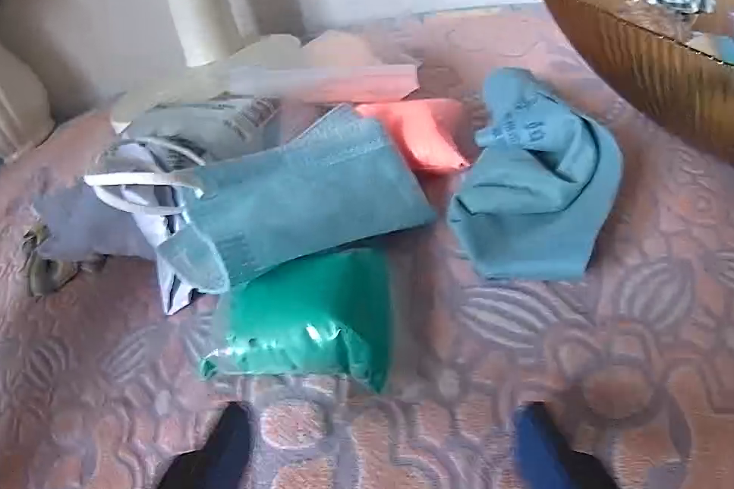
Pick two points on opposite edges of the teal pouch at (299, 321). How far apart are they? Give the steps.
True size ~ 3.7 cm
Endpoints: (295, 374), (305, 257)
Size in pixels = sqrt((305 - 295)**2 + (374 - 257)**2) = 117 px
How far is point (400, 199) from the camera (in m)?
0.165
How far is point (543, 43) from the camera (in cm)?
26.3
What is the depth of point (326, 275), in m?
0.140
